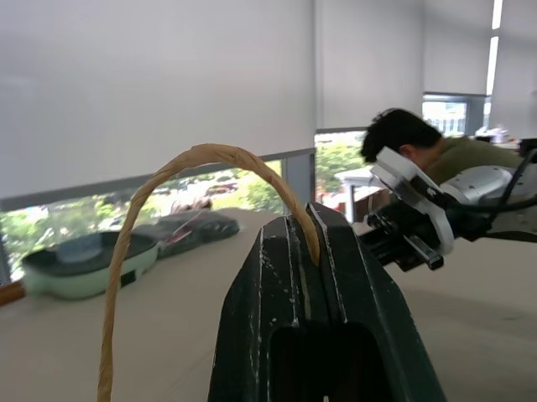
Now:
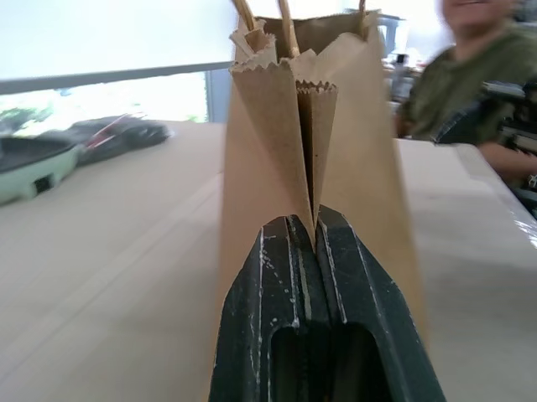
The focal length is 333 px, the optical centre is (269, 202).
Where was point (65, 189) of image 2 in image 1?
[145, 282]
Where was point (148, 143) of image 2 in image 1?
[220, 237]
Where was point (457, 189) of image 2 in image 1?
out of view
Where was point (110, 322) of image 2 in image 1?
out of view
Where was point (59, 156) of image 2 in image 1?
[144, 252]
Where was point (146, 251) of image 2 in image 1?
[199, 360]
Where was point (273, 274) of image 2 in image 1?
on the gripper
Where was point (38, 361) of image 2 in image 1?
out of view
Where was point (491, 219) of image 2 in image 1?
out of view
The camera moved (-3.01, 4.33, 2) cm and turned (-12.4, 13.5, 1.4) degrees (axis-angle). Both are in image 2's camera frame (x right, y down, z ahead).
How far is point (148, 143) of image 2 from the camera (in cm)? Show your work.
Match in image 1: (220, 237)
Lens distortion: small
Corrected for the turn = (220, 237) rotated by (12.4, -13.5, -1.4) degrees = (135, 167)
Disparity in y = 167 - 143 = 24 px
Pixels from centre = 167 - 202 = -35 px
Depth = (focal length × move down - pixels from centre × move ahead) / disparity = (333 × 4.33 - (-35) × 2) / 24 = (1441.89 - (-70)) / 24 = 1511.89 / 24 = 63.0 cm
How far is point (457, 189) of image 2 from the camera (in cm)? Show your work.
Match in image 1: out of view, so can't triangulate
Depth by eye ≈ 44.1 cm
